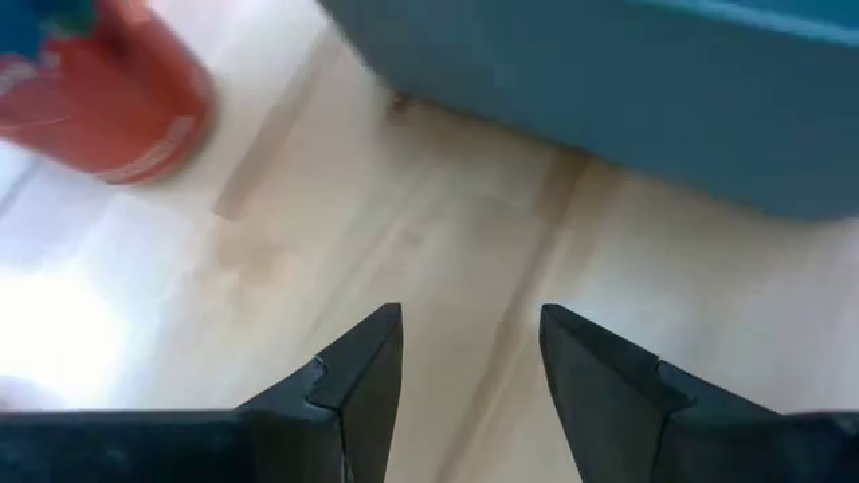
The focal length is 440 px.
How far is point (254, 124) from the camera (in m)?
0.174
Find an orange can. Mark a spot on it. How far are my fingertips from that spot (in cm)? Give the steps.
Where the fingertips would meet: at (473, 322), depth ≈ 11.0 cm
Orange can: at (109, 105), depth ≈ 13.4 cm
Forward = object depth - fingertip depth = 13.4 - 11.0 = 2.4 cm
Right of the fingertips ≈ -11.1 cm
Down from the fingertips ≈ -6.3 cm
Straight-line distance = √(forward² + right² + down²) = √(2.4² + (-11.1)² + (-6.3)²) = 13.0 cm
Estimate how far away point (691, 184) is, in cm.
13.3
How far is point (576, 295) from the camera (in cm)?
13.5
